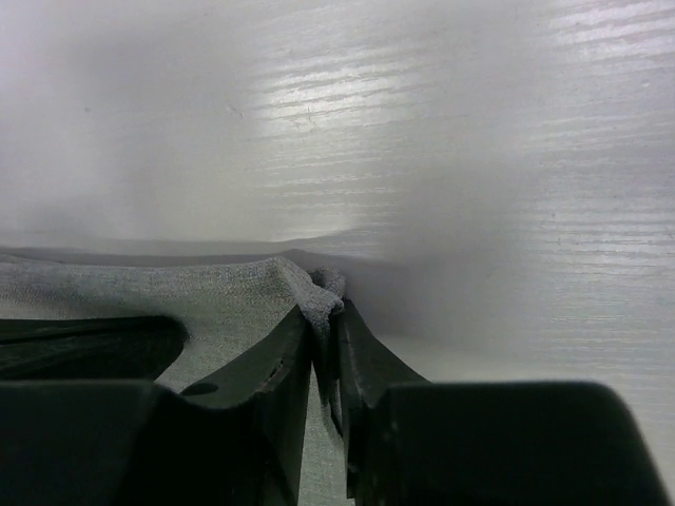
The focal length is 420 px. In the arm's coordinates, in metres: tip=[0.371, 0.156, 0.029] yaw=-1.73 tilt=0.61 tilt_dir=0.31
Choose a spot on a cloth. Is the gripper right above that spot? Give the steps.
Cloth: at (228, 306)
Going straight down, the gripper lands at: (328, 306)
Offset right in the image ≈ -0.041 m
Offset up in the image ≈ -0.005 m
Image right, in the arm's axes = (cos(yaw), sin(yaw)) = (cos(-1.73), sin(-1.73)) = (-0.159, -0.987)
Image up, in the arm's axes = (-sin(yaw), cos(yaw)) = (0.987, -0.159)
Move = offset right * image right + offset up * image up = -0.041 * (-0.159, -0.987) + (-0.005) * (0.987, -0.159) = (0.002, 0.041) m
New position = tip + move = (0.371, 0.156) + (0.002, 0.041) = (0.373, 0.197) m
Length of the move = sqrt(0.002^2 + 0.041^2) = 0.041 m
Lined up (within 0.02 m)? 0.041 >= 0.02, so no
